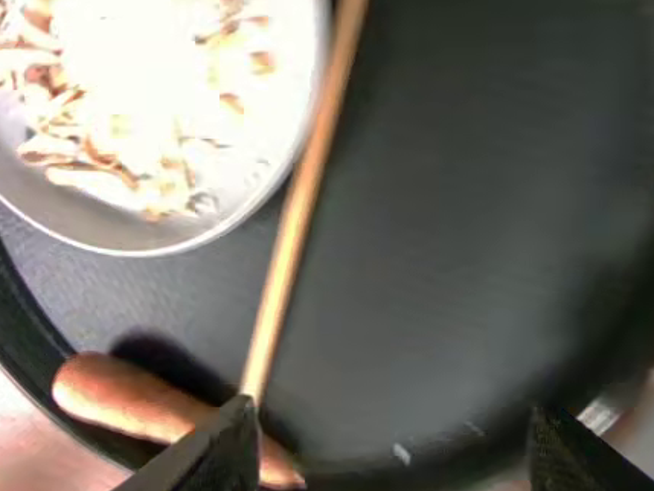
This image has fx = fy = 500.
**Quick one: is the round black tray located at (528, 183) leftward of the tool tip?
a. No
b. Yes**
a

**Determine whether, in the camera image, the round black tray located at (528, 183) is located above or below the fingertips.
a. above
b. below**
a

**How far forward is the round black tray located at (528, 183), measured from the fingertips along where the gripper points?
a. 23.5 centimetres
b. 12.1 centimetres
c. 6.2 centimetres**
b

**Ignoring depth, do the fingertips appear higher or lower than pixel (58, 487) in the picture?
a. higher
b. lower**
a

